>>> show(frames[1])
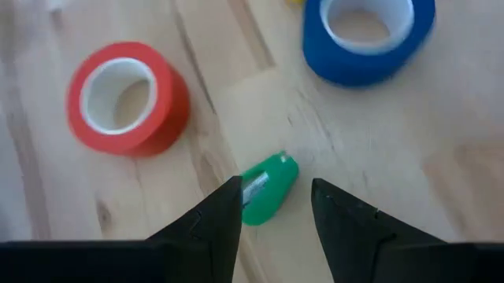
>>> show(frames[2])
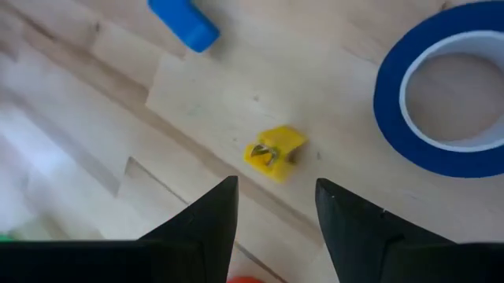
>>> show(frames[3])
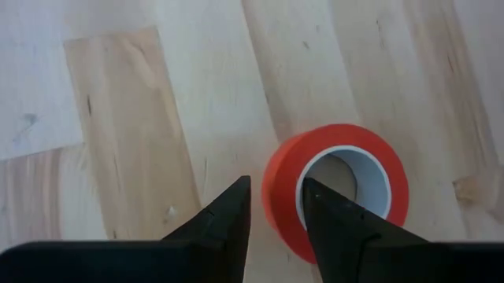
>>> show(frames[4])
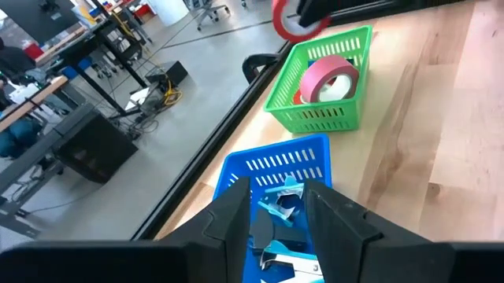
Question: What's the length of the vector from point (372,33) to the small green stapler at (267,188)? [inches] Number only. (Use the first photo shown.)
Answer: 4.3

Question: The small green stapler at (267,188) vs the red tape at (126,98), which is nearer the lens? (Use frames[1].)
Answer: small green stapler

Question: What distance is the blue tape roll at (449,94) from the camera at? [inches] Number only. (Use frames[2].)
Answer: 4.3

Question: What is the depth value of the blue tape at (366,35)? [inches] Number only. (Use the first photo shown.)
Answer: 5.7

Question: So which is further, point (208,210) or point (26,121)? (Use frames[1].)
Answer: point (26,121)

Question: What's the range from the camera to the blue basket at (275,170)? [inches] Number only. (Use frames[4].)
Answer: 10.9

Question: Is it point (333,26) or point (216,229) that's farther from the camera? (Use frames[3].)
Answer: point (333,26)

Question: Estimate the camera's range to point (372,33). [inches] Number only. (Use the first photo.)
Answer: 5.7

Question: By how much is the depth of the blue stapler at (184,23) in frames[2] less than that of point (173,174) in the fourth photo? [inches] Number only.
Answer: 73.3

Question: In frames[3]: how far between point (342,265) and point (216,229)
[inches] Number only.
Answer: 1.4

